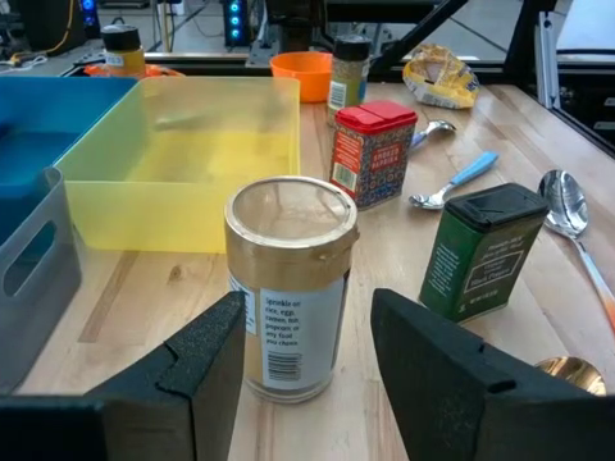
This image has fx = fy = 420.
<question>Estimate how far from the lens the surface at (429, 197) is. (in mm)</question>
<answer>Approx. 393 mm.</answer>
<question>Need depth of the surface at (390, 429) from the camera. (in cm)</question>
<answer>Approx. 22.2 cm.</answer>
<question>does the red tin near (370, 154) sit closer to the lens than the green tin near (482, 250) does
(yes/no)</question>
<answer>No.</answer>
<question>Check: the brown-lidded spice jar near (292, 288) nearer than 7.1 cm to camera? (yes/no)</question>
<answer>No.</answer>
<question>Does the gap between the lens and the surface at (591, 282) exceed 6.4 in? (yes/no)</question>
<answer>Yes.</answer>
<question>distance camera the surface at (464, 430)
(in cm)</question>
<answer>Approx. 6.6 cm.</answer>
